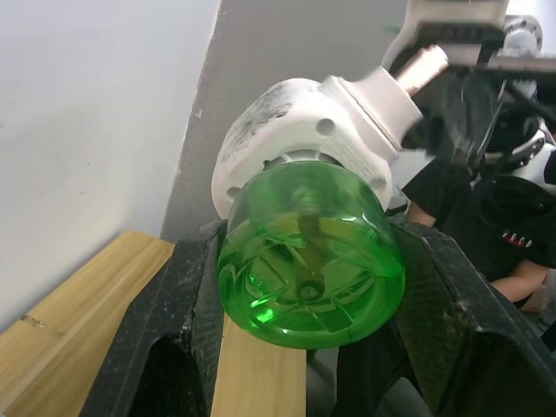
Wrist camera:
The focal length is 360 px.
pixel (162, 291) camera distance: 6.6cm
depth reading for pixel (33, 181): 31.2cm
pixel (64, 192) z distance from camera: 36.3cm
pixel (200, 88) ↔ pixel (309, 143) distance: 61.3cm
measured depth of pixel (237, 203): 9.6cm
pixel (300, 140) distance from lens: 10.7cm
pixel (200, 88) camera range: 66.3cm
